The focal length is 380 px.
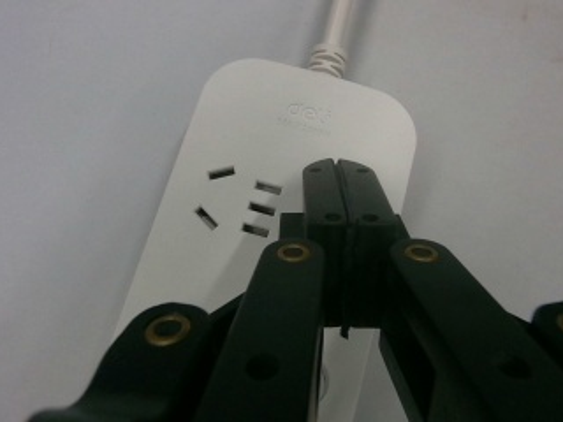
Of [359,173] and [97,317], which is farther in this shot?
[97,317]

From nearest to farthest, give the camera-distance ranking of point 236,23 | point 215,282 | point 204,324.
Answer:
1. point 204,324
2. point 215,282
3. point 236,23

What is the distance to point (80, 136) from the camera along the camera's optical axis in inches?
6.03

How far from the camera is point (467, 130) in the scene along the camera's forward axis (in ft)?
0.477

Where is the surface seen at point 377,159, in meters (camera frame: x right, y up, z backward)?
(0.029, 0.016, -0.113)

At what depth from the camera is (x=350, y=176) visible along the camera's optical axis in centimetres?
9.5

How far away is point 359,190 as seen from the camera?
0.091 metres

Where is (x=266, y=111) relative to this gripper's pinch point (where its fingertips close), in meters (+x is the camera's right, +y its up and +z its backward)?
(-0.023, 0.032, -0.007)

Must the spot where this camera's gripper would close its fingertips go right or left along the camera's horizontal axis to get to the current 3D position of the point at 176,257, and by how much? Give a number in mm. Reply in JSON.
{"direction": "left", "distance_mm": 48}

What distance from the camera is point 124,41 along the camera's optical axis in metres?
0.160

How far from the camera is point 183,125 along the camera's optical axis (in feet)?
0.498

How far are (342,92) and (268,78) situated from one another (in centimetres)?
2.3

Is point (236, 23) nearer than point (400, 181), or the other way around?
point (400, 181)

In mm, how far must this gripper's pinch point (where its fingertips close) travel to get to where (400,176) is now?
21

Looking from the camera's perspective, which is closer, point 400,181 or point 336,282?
point 336,282

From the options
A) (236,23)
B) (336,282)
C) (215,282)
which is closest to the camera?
(336,282)

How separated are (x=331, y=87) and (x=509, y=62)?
0.288ft

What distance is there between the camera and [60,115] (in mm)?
155

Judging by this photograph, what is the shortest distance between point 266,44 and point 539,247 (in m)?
0.133

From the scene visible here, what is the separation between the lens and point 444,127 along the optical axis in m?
0.146

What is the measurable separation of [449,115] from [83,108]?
14.4 centimetres

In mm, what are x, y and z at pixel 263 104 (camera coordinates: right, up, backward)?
(-5, 33, -118)

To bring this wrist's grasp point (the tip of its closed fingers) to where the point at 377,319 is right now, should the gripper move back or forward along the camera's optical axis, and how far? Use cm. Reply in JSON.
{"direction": "back", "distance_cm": 2.7}

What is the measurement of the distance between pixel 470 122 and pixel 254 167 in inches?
3.61

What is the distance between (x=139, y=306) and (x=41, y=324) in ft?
0.186

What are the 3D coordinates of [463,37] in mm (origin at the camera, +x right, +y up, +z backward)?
(76, 72, -153)

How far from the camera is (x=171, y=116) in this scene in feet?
0.501
